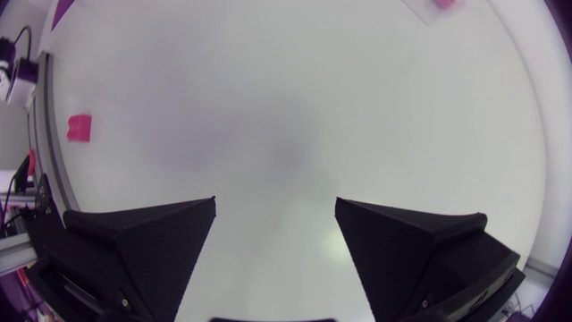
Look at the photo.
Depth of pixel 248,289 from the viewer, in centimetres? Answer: 15.7 cm
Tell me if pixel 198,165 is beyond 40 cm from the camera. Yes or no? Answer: No
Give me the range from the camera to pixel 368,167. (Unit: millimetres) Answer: 159 mm
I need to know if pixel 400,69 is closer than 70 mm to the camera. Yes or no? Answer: No
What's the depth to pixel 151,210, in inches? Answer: 2.4 in
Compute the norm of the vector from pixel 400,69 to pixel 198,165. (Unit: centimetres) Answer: 20.8 cm
